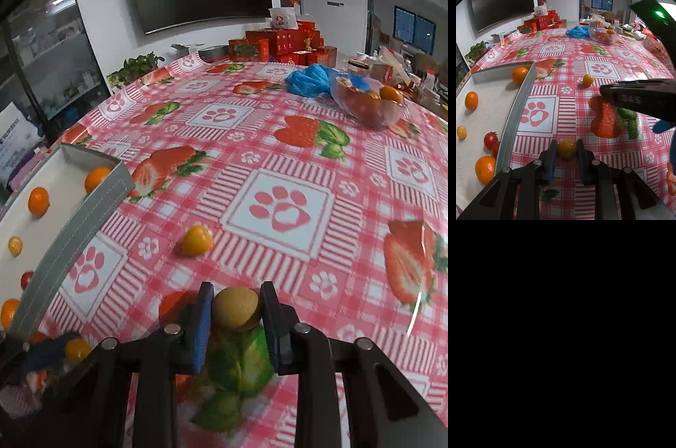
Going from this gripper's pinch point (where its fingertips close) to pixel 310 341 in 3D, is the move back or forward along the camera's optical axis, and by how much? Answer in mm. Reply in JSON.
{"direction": "back", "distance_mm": 62}

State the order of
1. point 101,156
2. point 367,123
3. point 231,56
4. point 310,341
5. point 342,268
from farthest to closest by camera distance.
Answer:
point 231,56 > point 367,123 > point 101,156 > point 342,268 > point 310,341

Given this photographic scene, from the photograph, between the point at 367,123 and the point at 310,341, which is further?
the point at 367,123

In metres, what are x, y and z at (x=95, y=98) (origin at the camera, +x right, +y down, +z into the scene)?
(-0.880, -0.860, 1.055)

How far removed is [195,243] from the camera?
140 millimetres

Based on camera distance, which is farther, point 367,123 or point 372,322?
point 367,123

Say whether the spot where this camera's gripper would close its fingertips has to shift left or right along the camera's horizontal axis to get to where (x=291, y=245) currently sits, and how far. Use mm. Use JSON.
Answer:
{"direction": "right", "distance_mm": 39}

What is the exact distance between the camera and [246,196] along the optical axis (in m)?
0.174

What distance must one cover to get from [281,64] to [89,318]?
578 mm

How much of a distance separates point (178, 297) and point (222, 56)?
215.7cm

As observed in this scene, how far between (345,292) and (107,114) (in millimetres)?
460

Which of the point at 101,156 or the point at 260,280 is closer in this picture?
the point at 260,280

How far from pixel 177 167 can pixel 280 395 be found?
21.3cm

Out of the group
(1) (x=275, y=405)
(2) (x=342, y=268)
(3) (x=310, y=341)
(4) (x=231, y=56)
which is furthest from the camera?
(4) (x=231, y=56)

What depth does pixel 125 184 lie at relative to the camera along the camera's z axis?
0.191 m

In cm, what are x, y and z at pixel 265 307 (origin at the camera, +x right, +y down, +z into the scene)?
(1.9, 4.0, 9.4)

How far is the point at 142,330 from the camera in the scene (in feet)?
0.403

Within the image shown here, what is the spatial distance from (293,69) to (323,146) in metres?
0.323

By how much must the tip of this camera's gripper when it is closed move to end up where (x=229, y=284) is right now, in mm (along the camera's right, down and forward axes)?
(-4, -4, 7)

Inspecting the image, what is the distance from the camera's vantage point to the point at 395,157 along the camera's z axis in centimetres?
18.1

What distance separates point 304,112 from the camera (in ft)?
0.813

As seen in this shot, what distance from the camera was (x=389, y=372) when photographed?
0.041m

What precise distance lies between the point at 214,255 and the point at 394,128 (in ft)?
1.039

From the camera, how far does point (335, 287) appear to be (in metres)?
0.120

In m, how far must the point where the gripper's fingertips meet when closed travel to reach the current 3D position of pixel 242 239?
0.041

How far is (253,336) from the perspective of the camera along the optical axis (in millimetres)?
112

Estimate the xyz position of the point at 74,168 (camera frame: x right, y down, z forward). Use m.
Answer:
(-0.229, -0.088, 0.258)
